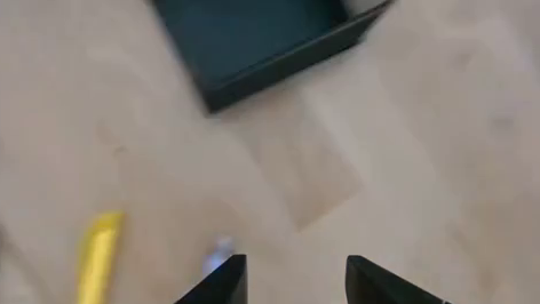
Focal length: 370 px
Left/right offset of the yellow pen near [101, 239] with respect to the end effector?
left 10.0 cm
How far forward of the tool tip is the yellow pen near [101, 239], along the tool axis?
9.0 cm
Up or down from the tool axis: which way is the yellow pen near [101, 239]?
down
